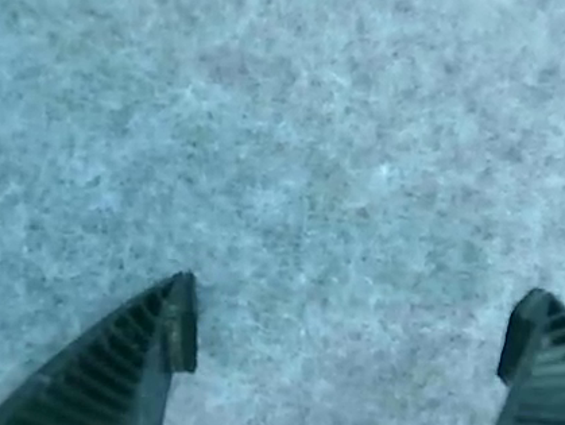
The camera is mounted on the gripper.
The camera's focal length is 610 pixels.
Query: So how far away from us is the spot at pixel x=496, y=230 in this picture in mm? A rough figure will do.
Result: 127
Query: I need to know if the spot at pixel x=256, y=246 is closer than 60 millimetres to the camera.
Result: no
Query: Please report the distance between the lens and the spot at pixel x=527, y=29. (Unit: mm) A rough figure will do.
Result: 125
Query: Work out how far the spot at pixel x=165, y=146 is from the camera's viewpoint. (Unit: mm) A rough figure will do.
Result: 114
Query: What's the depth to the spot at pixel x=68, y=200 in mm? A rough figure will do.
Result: 112
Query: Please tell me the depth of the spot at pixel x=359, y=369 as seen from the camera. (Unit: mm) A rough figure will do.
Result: 125
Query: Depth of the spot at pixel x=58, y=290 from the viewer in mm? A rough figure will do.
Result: 113
